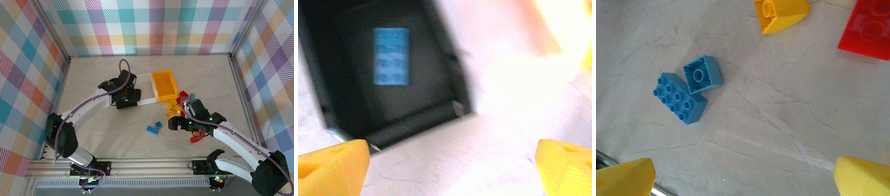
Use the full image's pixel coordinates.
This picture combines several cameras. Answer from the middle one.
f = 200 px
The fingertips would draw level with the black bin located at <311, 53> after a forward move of 3.4 in.
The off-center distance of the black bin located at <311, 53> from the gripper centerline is 4.5 in to the left.
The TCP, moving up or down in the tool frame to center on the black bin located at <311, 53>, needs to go 0.6 in up.
